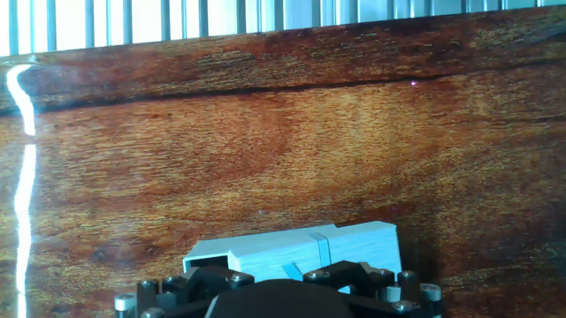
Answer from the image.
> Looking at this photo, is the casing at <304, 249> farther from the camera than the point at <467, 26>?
no
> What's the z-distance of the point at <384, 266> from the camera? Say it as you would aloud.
thirty-six centimetres
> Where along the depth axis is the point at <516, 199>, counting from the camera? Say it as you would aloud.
forty-three centimetres
